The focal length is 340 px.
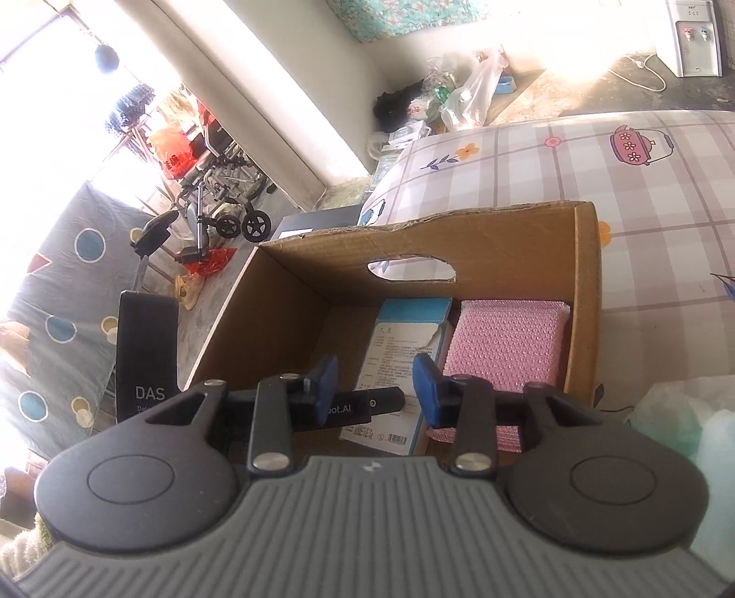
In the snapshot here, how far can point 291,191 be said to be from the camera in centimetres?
154.1

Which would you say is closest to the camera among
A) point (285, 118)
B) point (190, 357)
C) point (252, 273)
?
point (252, 273)

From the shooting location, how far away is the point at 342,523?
0.042m

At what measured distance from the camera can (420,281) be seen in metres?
0.282

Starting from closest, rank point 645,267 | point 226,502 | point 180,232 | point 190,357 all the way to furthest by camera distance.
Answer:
point 226,502 < point 645,267 < point 190,357 < point 180,232

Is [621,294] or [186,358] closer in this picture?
[621,294]

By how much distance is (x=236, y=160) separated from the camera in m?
1.616

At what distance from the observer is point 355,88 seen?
1439 millimetres

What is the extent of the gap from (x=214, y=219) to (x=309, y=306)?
1.842 meters

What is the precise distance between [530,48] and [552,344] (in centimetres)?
160.8

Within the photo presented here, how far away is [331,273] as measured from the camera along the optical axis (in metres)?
0.320

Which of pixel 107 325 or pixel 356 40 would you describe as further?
pixel 107 325

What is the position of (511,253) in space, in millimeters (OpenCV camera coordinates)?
(89, -17, 208)

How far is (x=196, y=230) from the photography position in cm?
152.6

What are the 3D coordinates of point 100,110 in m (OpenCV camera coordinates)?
(-1.896, -1.178, 1.617)

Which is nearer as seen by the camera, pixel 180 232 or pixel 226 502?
pixel 226 502

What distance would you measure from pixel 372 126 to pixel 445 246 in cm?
148.5

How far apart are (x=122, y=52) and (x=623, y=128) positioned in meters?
2.542

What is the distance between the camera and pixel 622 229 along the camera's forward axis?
256 mm

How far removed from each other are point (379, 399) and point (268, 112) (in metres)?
1.463

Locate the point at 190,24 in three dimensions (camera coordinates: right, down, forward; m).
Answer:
(-0.735, -1.032, 0.962)

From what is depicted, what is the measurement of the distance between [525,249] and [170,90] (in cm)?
269.6

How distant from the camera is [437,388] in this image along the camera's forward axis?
96mm
